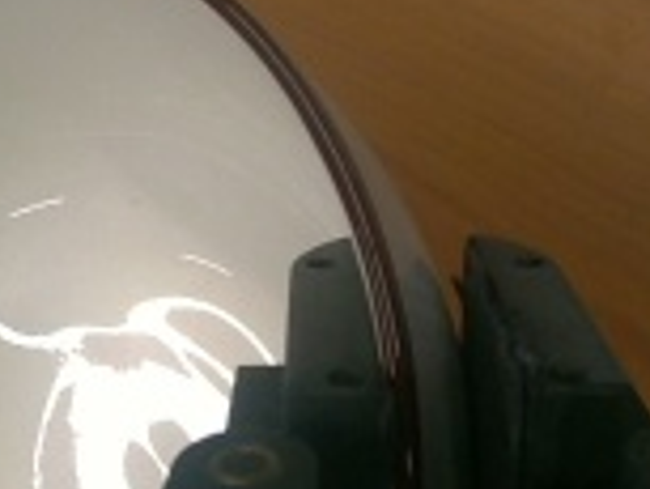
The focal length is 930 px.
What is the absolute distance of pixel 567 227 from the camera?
0.616 ft

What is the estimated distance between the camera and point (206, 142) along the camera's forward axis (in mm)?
107

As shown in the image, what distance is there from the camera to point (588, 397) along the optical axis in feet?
0.239

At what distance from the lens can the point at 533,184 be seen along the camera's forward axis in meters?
0.192

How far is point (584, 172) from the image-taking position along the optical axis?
7.43 inches

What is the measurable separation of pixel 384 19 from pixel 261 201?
0.113 metres

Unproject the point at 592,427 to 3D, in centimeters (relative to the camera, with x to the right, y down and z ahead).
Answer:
(2.1, 1.5, 7.3)

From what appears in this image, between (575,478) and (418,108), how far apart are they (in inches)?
5.57

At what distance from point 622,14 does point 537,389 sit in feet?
0.459

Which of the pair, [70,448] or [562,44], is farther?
[562,44]

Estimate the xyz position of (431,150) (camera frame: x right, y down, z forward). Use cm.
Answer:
(2.3, -2.0, 20.3)

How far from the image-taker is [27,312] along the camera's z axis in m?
0.124

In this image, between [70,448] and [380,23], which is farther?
[380,23]

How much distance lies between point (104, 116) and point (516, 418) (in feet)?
0.185

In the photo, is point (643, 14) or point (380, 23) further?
point (380, 23)

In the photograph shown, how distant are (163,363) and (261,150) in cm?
4.2

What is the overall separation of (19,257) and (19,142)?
20 mm

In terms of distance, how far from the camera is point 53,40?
9.4 cm

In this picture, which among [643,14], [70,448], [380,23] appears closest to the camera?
[70,448]

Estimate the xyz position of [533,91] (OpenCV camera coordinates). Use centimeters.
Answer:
(4.4, -3.3, 19.6)

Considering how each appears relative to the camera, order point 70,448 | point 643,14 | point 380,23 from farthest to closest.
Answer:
1. point 380,23
2. point 643,14
3. point 70,448

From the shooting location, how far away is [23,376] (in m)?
0.128

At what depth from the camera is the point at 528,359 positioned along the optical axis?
7.7 centimetres
